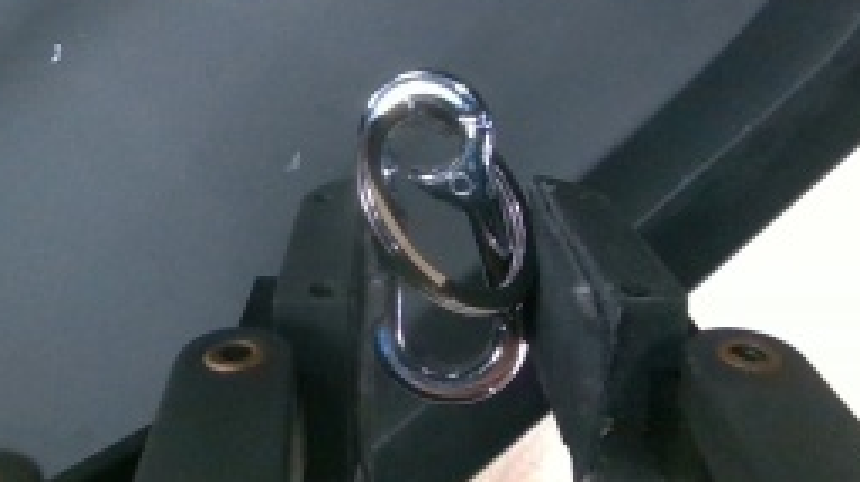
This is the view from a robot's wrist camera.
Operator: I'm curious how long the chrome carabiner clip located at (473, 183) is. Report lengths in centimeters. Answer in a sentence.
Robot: At full length, the chrome carabiner clip located at (473, 183) measures close to 4.2 centimeters.
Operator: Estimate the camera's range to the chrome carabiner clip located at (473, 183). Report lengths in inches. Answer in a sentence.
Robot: The chrome carabiner clip located at (473, 183) is at a depth of 3.7 inches.
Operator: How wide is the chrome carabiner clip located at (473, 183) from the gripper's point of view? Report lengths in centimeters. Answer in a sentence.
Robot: The breadth of the chrome carabiner clip located at (473, 183) is about 2.0 centimeters.
